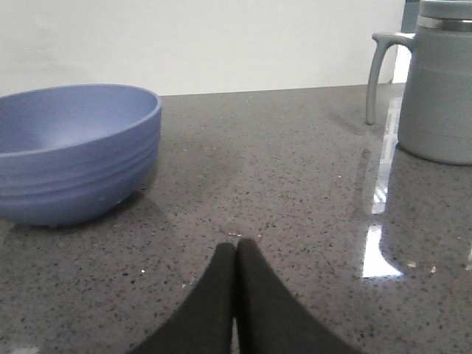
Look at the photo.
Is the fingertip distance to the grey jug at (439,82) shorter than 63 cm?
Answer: Yep
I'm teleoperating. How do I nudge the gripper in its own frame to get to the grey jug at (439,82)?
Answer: Right: 16.8 cm, up: 3.3 cm, forward: 20.5 cm
